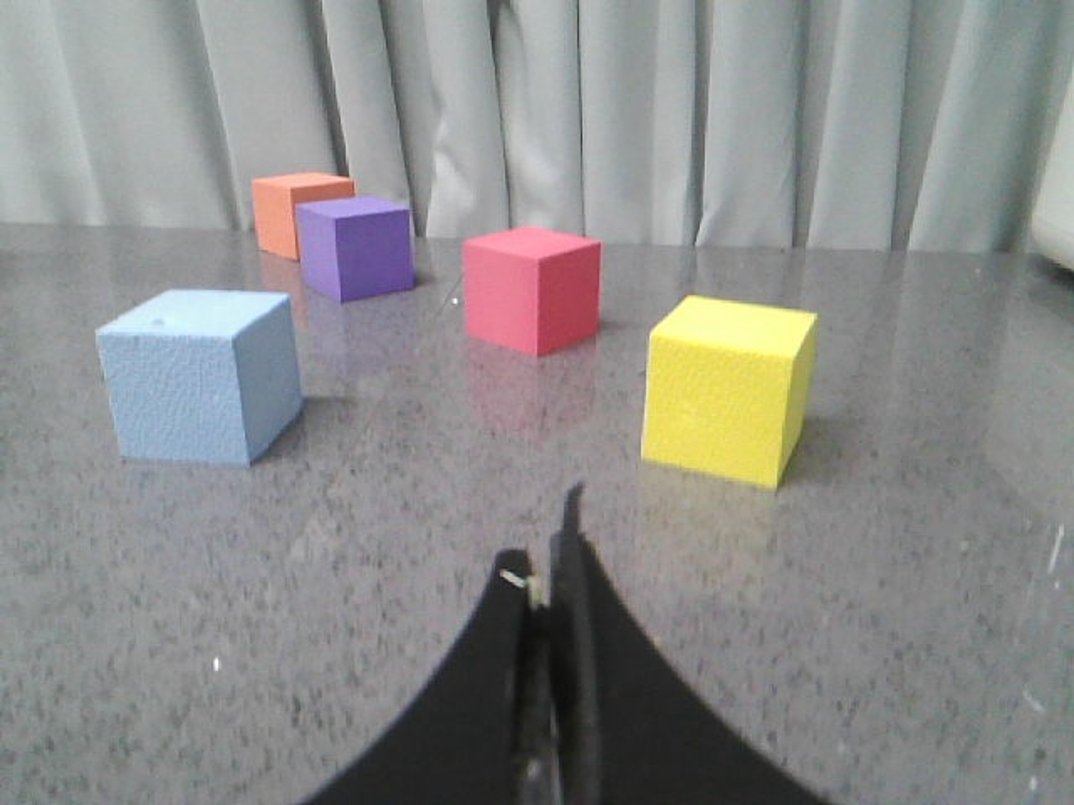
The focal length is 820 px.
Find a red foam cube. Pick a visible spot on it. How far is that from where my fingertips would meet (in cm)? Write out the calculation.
Where the fingertips would meet: pixel (553, 609), depth ≈ 11.7 cm
Red foam cube: pixel (531, 280), depth ≈ 47.5 cm
Ahead = object depth − fingertip depth = 47.5 − 11.7 = 35.8 cm
Right of the fingertips ≈ -0.3 cm
Down from the fingertips ≈ -9.1 cm
Straight-line distance = √(ahead² + right² + down²) = √(35.8² + (-0.3)² + (-9.1)²) = 36.9 cm
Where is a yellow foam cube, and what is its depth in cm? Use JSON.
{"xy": [729, 376], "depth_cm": 34.0}
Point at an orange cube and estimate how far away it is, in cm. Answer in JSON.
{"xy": [277, 193], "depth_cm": 67.3}
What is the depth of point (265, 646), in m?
0.257
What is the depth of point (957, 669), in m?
0.250
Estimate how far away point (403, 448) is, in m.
0.380
